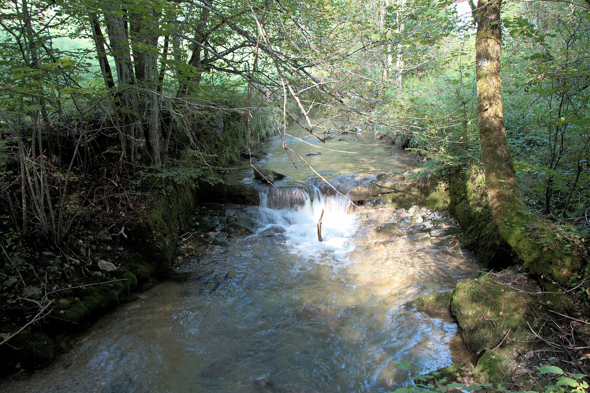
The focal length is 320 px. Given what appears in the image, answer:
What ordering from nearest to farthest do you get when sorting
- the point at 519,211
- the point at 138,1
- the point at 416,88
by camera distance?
the point at 138,1, the point at 519,211, the point at 416,88

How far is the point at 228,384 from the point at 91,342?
2081 millimetres

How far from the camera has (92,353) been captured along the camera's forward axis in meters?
4.15

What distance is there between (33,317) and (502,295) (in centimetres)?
615

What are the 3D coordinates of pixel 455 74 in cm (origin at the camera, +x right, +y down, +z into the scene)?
(700, -531, 1378)

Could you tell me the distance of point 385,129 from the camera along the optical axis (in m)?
4.57

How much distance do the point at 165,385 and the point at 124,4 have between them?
178 inches

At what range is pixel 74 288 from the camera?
4.70m

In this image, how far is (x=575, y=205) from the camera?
16.2ft

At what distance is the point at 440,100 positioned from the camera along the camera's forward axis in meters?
10.3

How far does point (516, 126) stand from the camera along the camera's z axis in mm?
7824

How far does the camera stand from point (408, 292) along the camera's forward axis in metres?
5.51

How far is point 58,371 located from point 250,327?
7.96ft

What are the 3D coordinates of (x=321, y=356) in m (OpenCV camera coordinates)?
(0.36, 2.17, 4.27)

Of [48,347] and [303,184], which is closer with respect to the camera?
[48,347]

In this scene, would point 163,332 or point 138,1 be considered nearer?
point 138,1

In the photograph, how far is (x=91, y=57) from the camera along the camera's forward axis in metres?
4.43

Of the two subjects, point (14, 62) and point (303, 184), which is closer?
point (14, 62)

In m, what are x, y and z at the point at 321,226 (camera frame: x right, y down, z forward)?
(0.70, 0.78, 8.37)

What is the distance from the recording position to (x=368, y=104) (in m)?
4.79

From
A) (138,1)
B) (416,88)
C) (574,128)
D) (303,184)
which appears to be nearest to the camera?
(138,1)

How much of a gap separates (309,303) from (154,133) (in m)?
4.87

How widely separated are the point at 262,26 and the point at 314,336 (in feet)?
13.3
